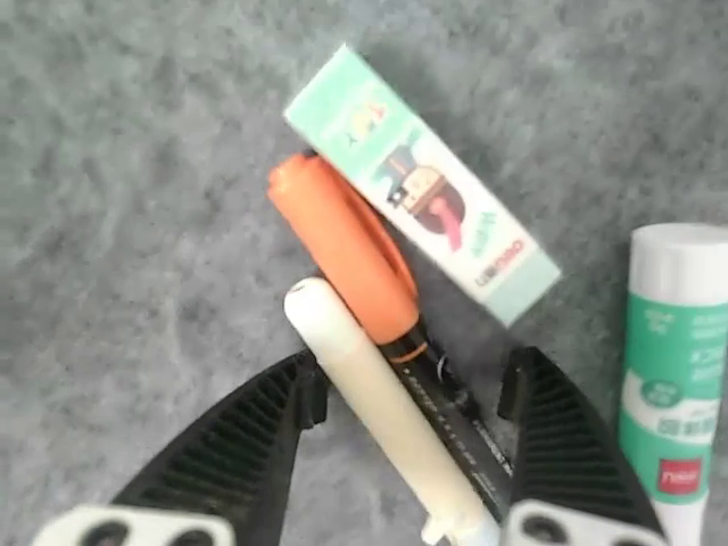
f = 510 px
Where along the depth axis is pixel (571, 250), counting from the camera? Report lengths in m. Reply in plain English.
From the viewpoint of this photo, pixel (571, 250) is 0.116 meters away.

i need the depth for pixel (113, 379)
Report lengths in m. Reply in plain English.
The distance between the lens and pixel (113, 379) is 0.114 meters.

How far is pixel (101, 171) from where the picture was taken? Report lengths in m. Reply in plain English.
The camera sees pixel (101, 171) at a depth of 0.103 meters.

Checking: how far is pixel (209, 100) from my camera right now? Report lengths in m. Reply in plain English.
Along the camera's viewing axis, pixel (209, 100) is 0.102 meters out.

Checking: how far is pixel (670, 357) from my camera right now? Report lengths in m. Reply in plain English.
From the viewpoint of this photo, pixel (670, 357) is 0.105 meters away.

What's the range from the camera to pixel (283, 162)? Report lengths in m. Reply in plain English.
Pixel (283, 162) sits 0.106 meters from the camera.

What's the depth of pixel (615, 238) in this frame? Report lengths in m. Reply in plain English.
The camera is separated from pixel (615, 238) by 0.116 meters.

